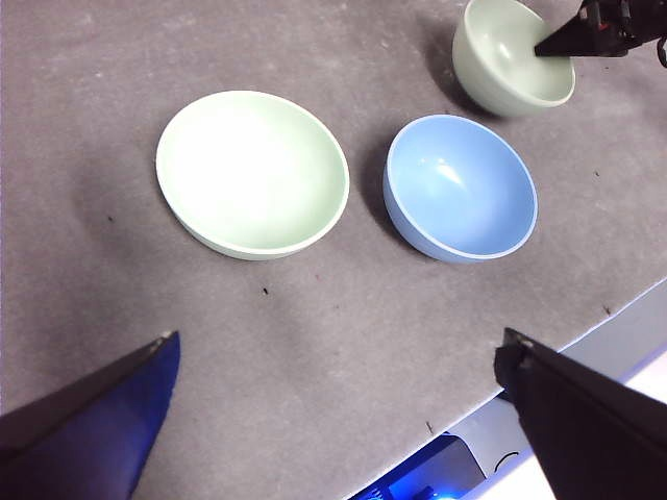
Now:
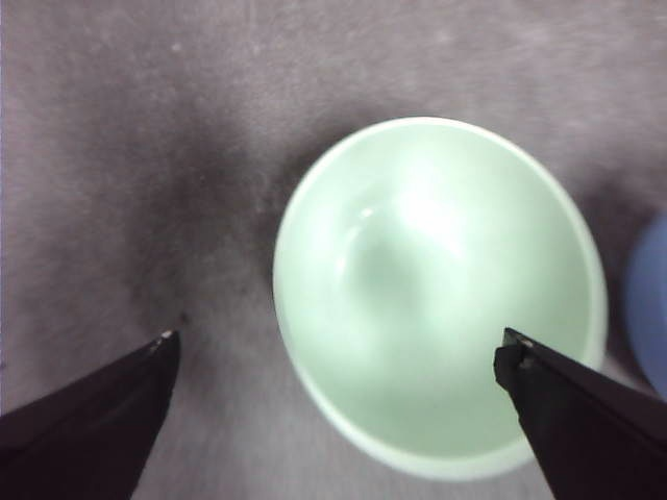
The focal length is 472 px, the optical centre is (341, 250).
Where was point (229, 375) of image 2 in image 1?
[139, 250]
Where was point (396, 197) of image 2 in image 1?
[240, 146]
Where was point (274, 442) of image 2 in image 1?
[170, 285]
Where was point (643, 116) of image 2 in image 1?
[404, 106]
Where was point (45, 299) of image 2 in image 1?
[19, 210]
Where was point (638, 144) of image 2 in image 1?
[401, 121]
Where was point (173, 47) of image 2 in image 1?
[97, 74]
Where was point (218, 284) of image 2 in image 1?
[130, 201]
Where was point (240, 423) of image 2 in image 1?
[147, 275]
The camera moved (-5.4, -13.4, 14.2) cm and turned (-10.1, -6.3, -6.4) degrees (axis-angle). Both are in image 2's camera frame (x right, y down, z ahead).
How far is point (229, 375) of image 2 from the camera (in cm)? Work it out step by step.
Match in image 1: (139, 250)
Lens distortion: small
With the camera's turn undone = (139, 250) rotated by (10.1, 6.3, 6.4) degrees = (200, 148)
Shift in y = 148 - 375 = -227 px
Pixels from centre = 148 - 250 = -102 px
Depth = (focal length · move down - pixels from centre · move ahead) / shift = (472 · (-13.4) - (-102) · 14.2) / (-227) = (-6324.8 - (-1448.4)) / (-227) = -4876.4 / (-227) = 21.5 cm
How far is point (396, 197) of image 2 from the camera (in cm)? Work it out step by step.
Match in image 1: (240, 146)
Lens distortion: small
With the camera's turn undone = (240, 146) rotated by (10.1, 6.3, 6.4) degrees = (306, 48)
Shift in y = 48 - 197 = -149 px
Pixels from centre = 48 - 250 = -202 px
Depth = (focal length · move down - pixels from centre · move ahead) / shift = (472 · (-13.4) - (-202) · 14.2) / (-149) = (-6324.8 - (-2868.4)) / (-149) = -3456.4 / (-149) = 23.2 cm
